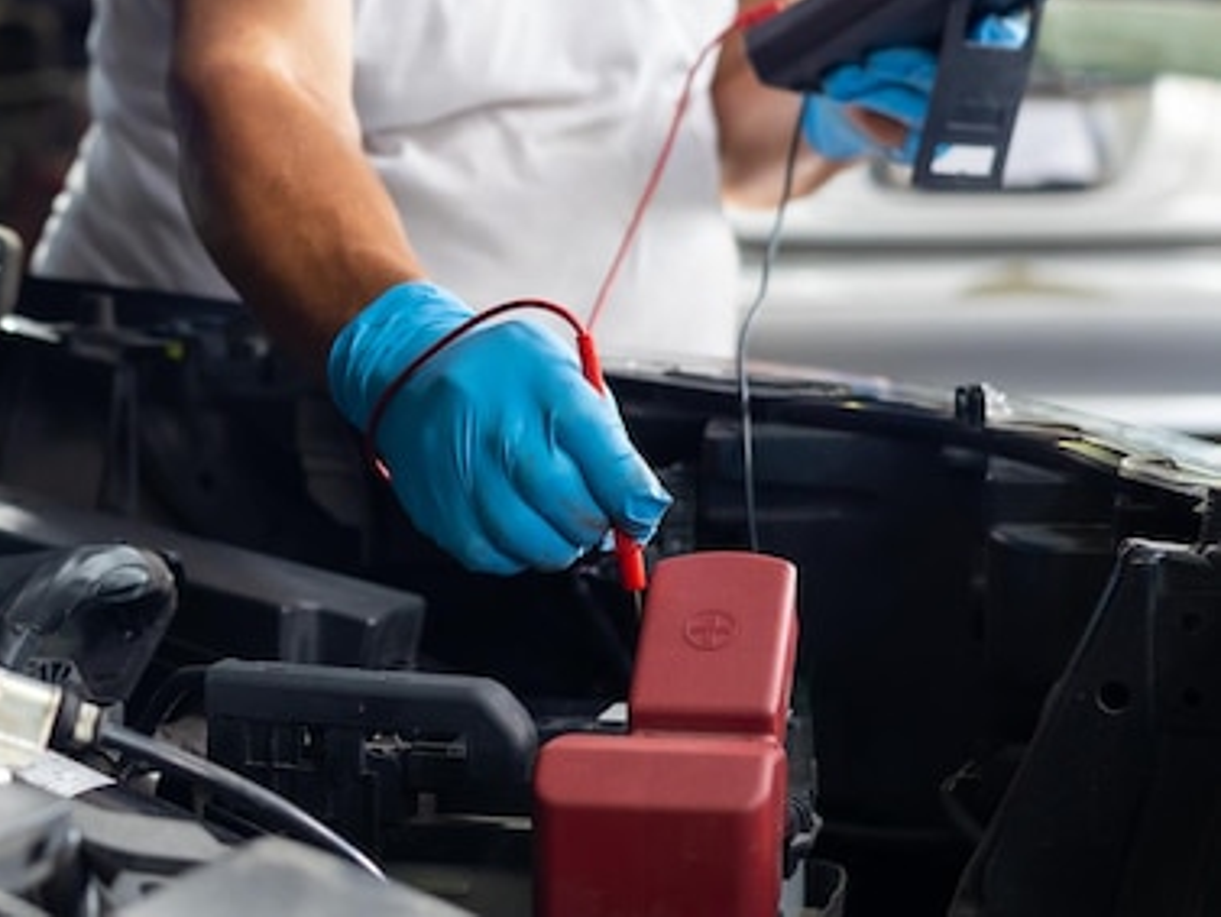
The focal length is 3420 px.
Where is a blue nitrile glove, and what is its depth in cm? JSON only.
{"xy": [493, 435], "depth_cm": 155.9}
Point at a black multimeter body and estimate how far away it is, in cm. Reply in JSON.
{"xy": [944, 14], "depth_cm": 195.9}
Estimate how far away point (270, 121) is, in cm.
185.5
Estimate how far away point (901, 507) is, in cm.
170.9
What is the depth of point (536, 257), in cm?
210.2
